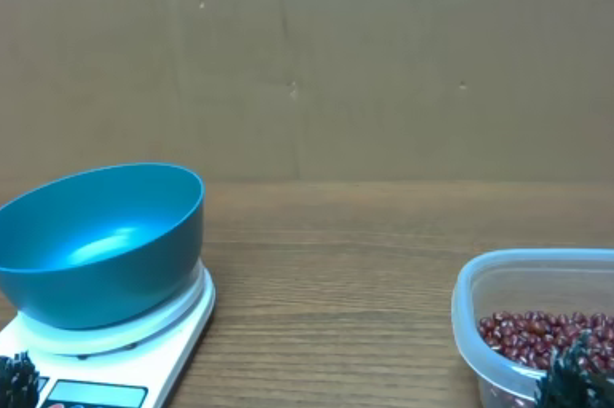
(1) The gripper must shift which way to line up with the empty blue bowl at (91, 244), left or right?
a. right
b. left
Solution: b
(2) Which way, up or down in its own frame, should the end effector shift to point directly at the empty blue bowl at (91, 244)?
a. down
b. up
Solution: a
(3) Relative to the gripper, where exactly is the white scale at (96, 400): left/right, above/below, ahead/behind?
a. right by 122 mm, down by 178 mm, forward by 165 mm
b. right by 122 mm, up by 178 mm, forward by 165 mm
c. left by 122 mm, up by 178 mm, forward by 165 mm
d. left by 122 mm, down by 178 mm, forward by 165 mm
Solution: d
